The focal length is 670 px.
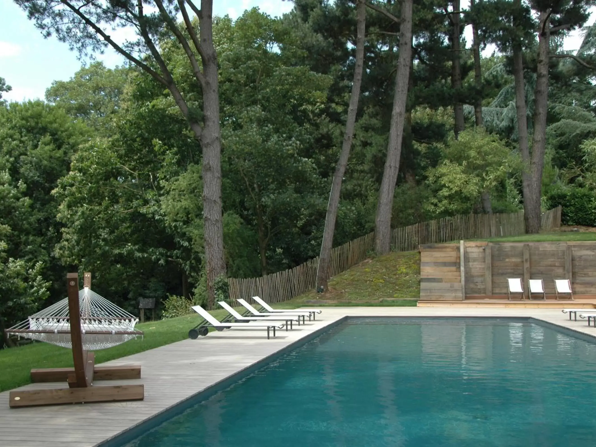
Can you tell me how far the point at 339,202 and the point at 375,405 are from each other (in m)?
19.4

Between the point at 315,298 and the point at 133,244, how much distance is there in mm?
9244

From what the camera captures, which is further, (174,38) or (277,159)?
(174,38)

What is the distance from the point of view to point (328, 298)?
848 inches

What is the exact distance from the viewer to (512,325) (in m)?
15.5

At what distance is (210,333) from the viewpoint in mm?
13147

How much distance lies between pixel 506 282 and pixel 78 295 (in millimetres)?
17577

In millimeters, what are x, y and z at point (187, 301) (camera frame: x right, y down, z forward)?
(-4026, 2835, 24297)

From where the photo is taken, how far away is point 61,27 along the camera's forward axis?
18.8 metres

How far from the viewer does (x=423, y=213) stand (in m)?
28.0

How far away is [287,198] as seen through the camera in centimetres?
2370

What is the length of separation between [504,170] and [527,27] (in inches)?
216

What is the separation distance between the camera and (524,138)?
2754cm

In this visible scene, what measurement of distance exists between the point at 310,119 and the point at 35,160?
12.4 metres

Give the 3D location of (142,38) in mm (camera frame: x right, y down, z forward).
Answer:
(-4692, -5567, 20048)

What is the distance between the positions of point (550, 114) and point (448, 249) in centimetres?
1791

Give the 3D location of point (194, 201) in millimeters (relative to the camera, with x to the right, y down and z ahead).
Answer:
(-3602, -779, 23259)

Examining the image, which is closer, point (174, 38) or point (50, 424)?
point (50, 424)

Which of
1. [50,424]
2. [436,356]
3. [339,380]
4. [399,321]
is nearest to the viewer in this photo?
[50,424]

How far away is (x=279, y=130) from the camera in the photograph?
2471 centimetres

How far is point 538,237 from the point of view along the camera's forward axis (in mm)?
24420

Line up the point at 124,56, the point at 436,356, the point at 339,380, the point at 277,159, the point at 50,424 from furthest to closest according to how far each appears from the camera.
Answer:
the point at 277,159 → the point at 124,56 → the point at 436,356 → the point at 339,380 → the point at 50,424

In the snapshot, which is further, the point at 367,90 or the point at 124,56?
the point at 367,90
